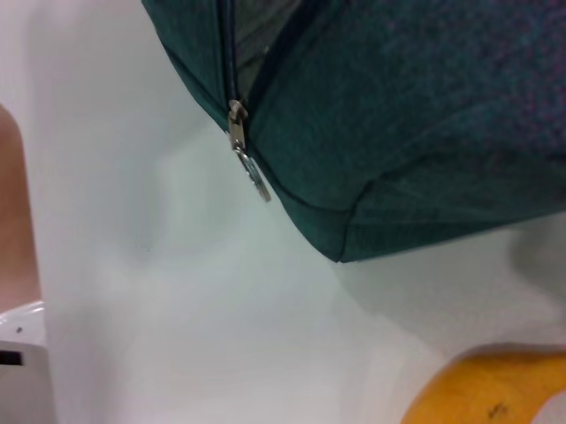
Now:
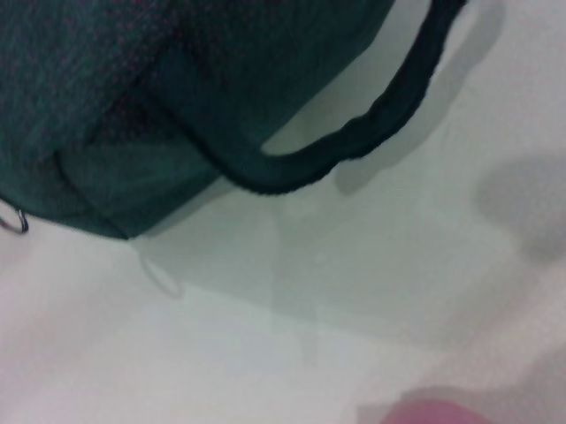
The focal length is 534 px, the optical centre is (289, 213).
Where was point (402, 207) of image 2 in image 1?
out of view
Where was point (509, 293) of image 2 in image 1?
out of view
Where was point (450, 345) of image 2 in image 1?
out of view
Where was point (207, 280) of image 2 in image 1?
[403, 348]
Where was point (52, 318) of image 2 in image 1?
[216, 326]
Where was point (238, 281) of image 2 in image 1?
[441, 364]
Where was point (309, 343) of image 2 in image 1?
out of view
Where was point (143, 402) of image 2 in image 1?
out of view
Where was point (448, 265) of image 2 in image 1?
out of view
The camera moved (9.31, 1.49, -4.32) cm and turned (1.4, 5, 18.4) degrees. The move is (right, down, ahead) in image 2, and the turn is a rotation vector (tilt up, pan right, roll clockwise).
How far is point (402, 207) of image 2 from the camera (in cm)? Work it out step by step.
Same point in image 1: out of view, so can't triangulate
Depth by eye ≈ 28.7 cm
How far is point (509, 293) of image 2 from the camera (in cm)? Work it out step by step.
Same point in image 1: out of view, so can't triangulate
Depth by eye ≈ 26.8 cm
